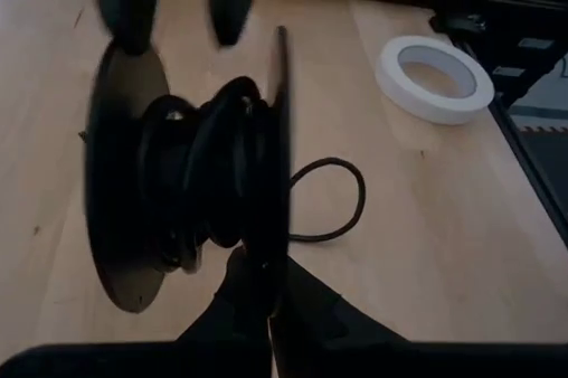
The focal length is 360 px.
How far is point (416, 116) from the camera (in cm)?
34.6
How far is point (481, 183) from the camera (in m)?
0.309
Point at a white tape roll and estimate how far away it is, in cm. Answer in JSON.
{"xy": [407, 49], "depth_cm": 38.2}
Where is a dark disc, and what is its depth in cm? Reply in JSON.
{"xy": [126, 263], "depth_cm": 9.4}
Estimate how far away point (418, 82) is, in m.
0.376
